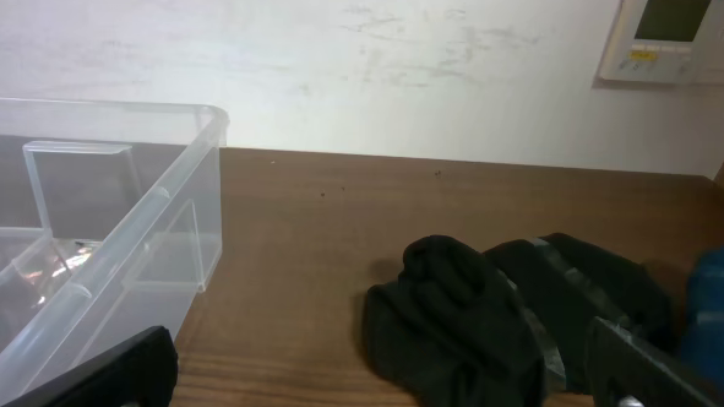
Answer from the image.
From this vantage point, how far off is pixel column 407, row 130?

60.9 cm.

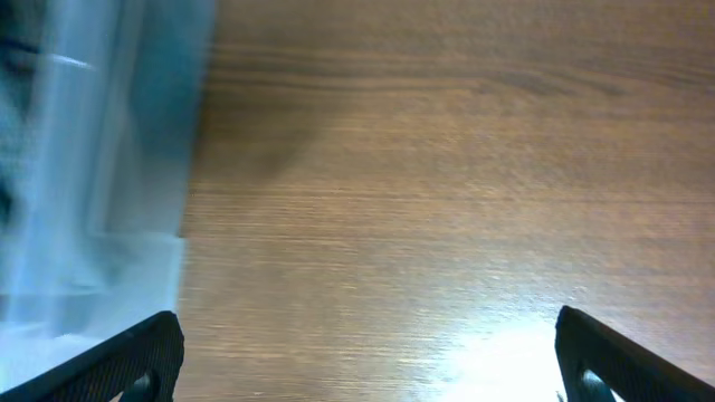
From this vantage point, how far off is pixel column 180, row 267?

24.0 cm.

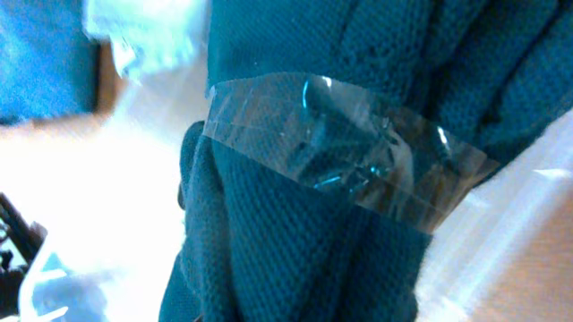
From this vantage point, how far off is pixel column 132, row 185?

40.3 cm.

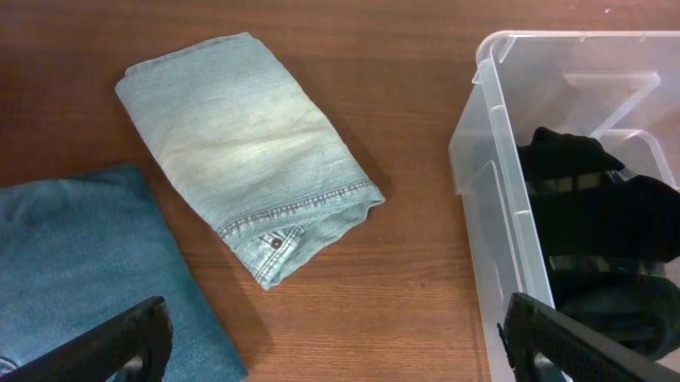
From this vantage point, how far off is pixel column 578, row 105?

34.0 cm.

